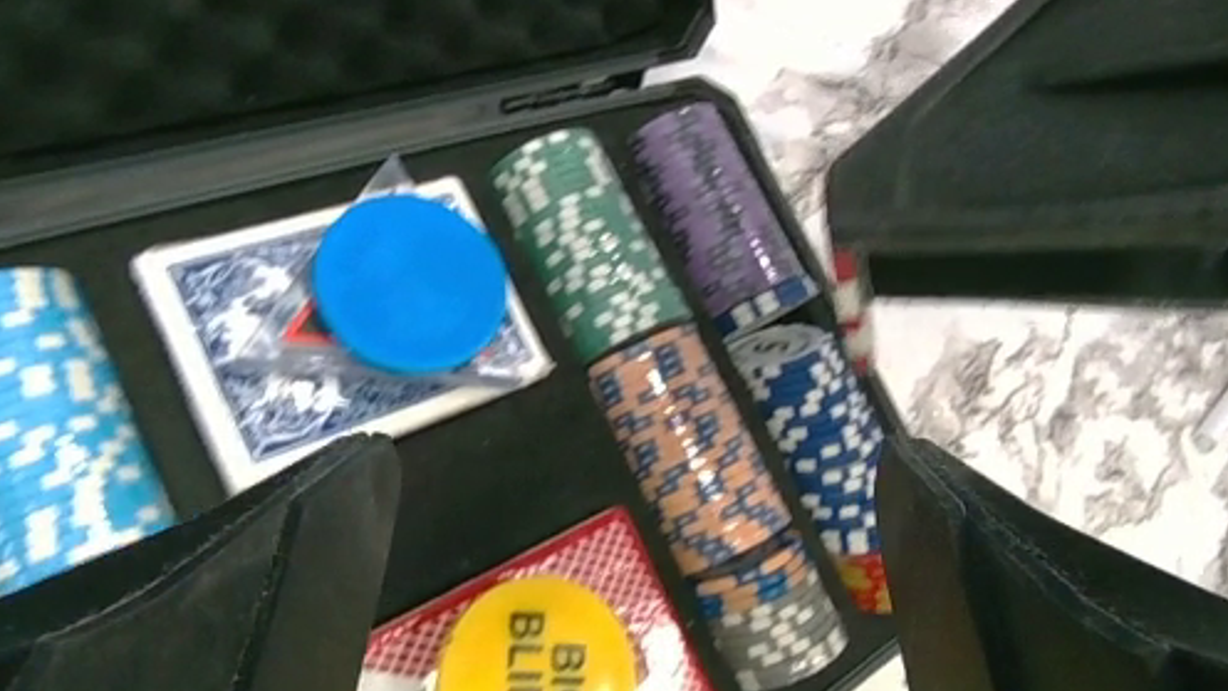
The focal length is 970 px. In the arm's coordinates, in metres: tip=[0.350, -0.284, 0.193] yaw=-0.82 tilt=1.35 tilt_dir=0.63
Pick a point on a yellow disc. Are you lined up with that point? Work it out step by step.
Yellow disc: pixel (538, 655)
Where the gripper would land, going straight down: (423, 593)
Error right in the image ~ 0.023 m
Error up in the image ~ -0.016 m
Image right, in the arm's axes = (cos(yaw), sin(yaw)) = (cos(-0.82), sin(-0.82)) = (0.682, -0.731)
Image up, in the arm's axes = (-sin(yaw), cos(yaw)) = (0.731, 0.682)
Move = error right * image right + error up * image up = 0.023 * (0.682, -0.731) + (-0.016) * (0.731, 0.682) = (0.004, -0.028) m
New position = tip + move = (0.350, -0.284) + (0.004, -0.028) = (0.354, -0.312) m
Length of the move = sqrt(0.004**2 + (-0.028)**2) = 0.028 m
Lined up (within 0.02 m)? 0.028 >= 0.02, so no
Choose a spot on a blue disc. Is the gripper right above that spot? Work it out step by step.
Blue disc: pixel (407, 276)
Where the gripper would land, going straight down: (423, 593)
Error right in the image ~ -0.020 m
Error up in the image ~ 0.074 m
Image right, in the arm's axes = (cos(yaw), sin(yaw)) = (cos(-0.82), sin(-0.82)) = (0.682, -0.731)
Image up, in the arm's axes = (-sin(yaw), cos(yaw)) = (0.731, 0.682)
Move = error right * image right + error up * image up = -0.020 * (0.682, -0.731) + 0.074 * (0.731, 0.682) = (0.040, 0.065) m
New position = tip + move = (0.350, -0.284) + (0.040, 0.065) = (0.390, -0.219) m
Length of the move = sqrt(0.040**2 + 0.065**2) = 0.076 m
Lined up (within 0.02 m)? 0.076 >= 0.02, so no
